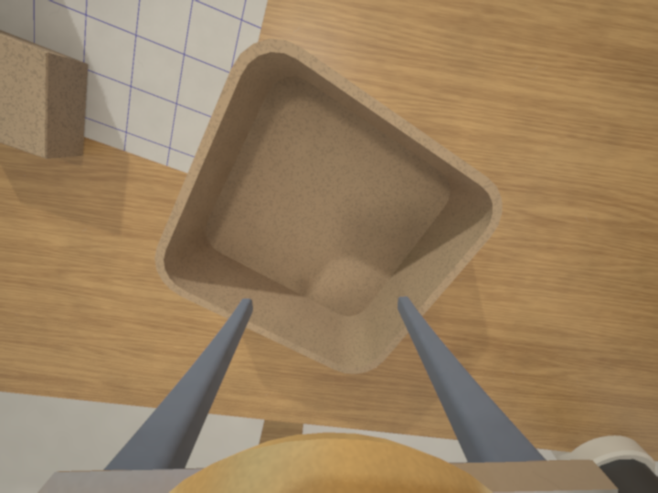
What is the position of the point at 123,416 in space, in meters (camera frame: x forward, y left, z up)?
(1.403, 0.996, -0.827)

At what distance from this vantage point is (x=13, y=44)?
6.99 inches

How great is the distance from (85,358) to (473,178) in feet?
1.330

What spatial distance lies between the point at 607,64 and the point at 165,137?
331 millimetres

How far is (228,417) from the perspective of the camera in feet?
4.590

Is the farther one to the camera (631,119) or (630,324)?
(630,324)

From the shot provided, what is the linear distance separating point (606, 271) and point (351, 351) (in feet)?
0.812

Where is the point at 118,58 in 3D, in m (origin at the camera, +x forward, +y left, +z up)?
(0.208, 0.152, 0.135)

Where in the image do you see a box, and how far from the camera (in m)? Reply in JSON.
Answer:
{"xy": [41, 99], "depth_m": 0.188}

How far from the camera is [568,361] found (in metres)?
0.305

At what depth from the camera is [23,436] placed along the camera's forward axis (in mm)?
1462

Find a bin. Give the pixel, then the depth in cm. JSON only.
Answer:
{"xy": [320, 211], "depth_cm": 24.5}

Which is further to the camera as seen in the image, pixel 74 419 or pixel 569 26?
pixel 74 419

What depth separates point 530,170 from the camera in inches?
9.23

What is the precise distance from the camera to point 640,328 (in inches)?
11.38

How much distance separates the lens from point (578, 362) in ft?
1.003

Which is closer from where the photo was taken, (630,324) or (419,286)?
(419,286)

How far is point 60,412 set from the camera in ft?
4.579

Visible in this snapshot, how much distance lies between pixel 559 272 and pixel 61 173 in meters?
0.443
